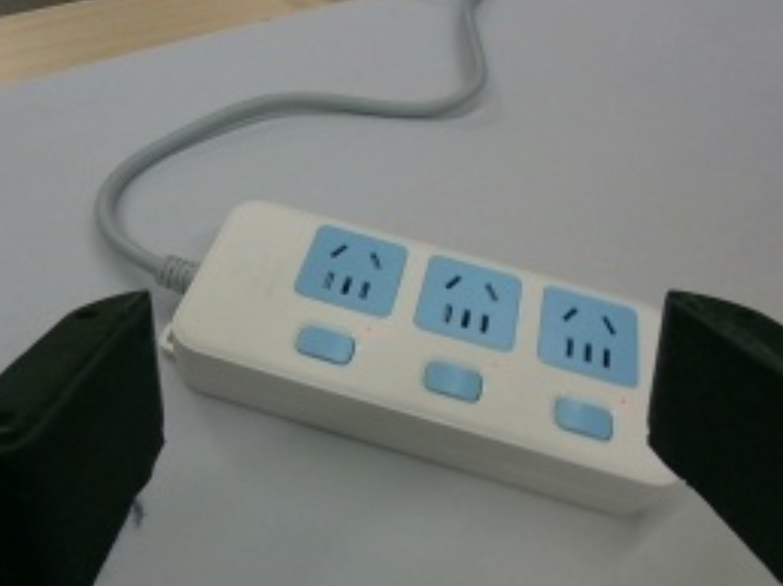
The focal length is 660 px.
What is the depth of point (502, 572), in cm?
20.5
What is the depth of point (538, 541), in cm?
21.2
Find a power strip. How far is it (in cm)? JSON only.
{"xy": [438, 353], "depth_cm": 21.4}
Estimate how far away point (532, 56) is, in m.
0.40
